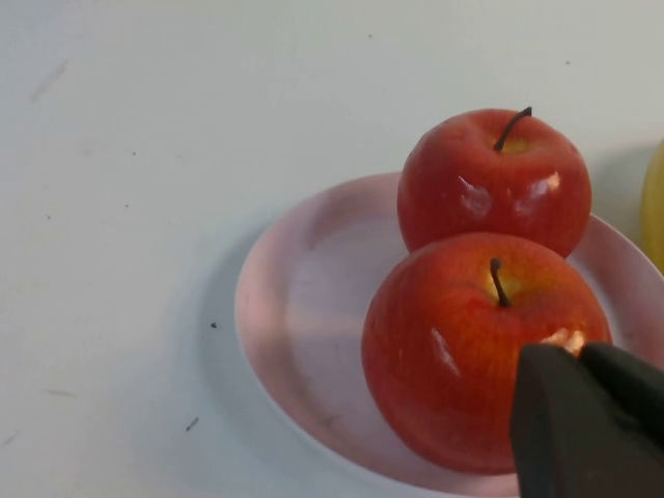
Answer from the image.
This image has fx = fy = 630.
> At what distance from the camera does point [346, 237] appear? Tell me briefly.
Looking through the camera, point [346, 237] is about 12.6in away.
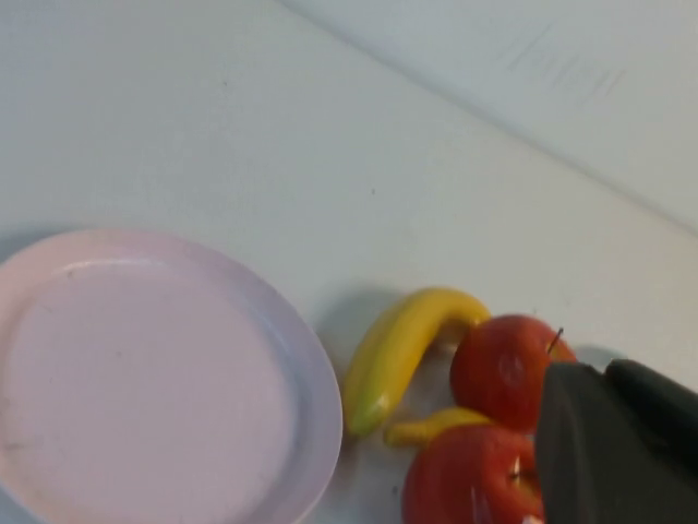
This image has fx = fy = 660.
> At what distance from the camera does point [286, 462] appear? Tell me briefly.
Looking through the camera, point [286, 462] is about 13.2in away.
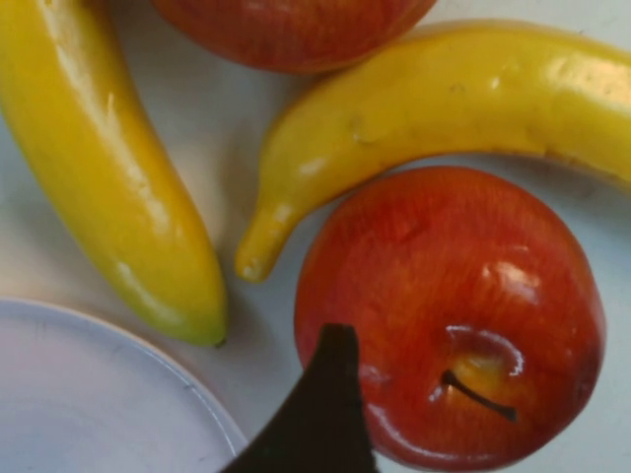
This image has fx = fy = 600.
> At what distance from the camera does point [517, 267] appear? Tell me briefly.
Looking through the camera, point [517, 267] is about 5.1in away.
